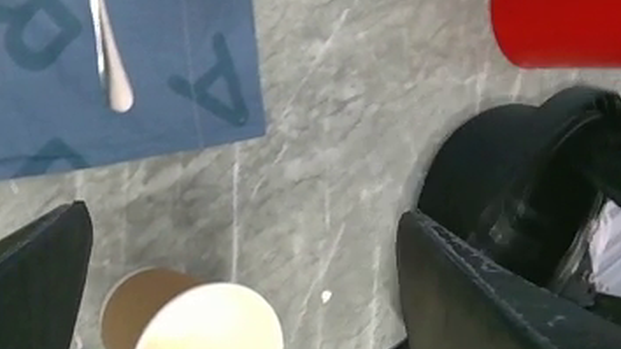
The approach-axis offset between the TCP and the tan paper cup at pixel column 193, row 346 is 9.1 cm.
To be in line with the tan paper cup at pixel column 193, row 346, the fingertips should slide 4.1 cm to the left.
